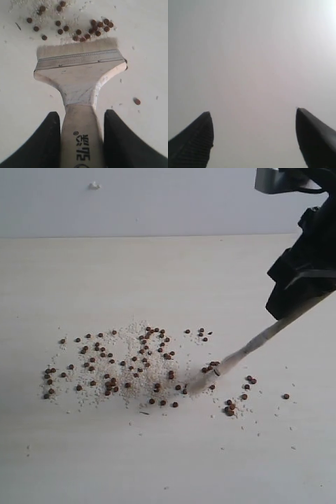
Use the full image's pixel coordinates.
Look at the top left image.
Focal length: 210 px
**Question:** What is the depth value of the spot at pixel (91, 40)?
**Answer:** about 30.6 cm

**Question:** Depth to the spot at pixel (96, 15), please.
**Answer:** about 29.9 cm

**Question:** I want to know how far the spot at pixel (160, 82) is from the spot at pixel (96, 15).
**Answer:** about 13.1 cm

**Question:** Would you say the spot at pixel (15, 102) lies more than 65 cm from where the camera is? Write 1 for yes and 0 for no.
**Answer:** 0

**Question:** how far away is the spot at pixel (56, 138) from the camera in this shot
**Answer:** about 9.9 cm

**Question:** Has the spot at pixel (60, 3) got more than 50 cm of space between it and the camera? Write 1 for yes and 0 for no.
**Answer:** 0

